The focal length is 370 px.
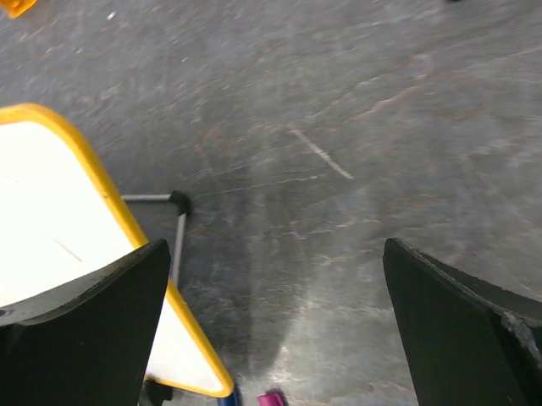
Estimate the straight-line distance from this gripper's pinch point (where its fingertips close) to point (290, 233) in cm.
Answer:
12.5

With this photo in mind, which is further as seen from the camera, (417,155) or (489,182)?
(417,155)

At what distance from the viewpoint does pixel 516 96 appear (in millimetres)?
228

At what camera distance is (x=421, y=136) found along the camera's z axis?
248mm

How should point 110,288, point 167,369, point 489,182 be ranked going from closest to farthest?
point 110,288 → point 489,182 → point 167,369

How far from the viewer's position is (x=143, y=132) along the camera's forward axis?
358mm

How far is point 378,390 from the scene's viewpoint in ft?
0.75

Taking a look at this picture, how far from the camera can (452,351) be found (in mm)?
90

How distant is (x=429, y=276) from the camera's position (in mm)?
103

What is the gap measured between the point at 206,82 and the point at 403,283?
27.5 centimetres

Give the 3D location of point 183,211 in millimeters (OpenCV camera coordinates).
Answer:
(-75, 7, 316)

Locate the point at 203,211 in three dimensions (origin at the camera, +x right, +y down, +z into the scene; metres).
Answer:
(-0.056, 0.007, 0.310)

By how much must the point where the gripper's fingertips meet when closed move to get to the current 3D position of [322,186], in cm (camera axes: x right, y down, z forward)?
(3.5, -3.0, 12.1)

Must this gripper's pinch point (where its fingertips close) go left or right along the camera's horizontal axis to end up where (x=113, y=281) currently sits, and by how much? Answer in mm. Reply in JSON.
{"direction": "left", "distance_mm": 45}

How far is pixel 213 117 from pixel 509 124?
0.23 meters

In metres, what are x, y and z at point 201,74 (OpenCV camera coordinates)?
(-0.064, -0.120, 0.342)

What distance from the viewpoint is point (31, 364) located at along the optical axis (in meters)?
0.07

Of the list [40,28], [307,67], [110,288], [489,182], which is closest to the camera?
[110,288]

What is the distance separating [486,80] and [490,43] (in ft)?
0.09

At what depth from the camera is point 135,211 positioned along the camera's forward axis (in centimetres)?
34.3

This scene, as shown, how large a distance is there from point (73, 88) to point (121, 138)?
0.11 metres

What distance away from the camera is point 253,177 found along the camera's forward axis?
297mm

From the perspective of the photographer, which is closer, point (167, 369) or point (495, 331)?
point (495, 331)

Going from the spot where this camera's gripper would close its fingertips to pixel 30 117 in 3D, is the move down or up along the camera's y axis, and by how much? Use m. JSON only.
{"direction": "up", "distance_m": 0.050}

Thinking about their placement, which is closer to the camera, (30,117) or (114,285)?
(114,285)

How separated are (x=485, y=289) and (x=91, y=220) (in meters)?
0.16

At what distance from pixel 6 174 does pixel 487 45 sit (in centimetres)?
29.1
